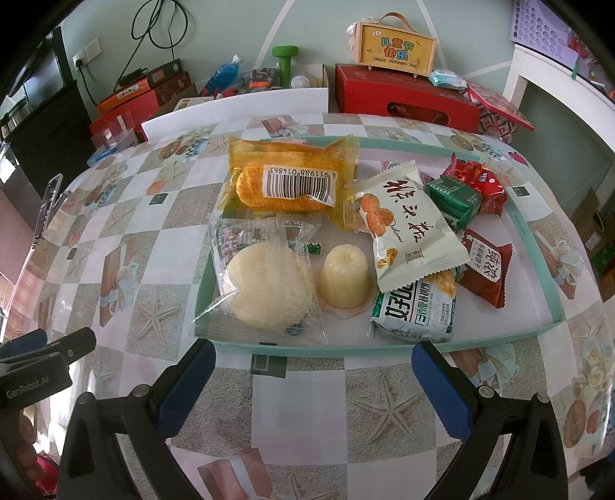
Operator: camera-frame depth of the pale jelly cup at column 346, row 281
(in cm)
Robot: 13.7 centimeters.
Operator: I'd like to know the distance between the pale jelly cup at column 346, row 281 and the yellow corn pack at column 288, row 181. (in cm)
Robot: 7.1 centimeters.
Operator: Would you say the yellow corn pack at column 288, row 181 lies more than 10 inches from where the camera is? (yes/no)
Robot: No.
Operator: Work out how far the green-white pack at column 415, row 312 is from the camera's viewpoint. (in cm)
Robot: 12.8 centimeters.
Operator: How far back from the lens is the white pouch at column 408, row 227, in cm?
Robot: 13.4 centimeters.
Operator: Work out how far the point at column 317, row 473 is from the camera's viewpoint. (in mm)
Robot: 107 millimeters.
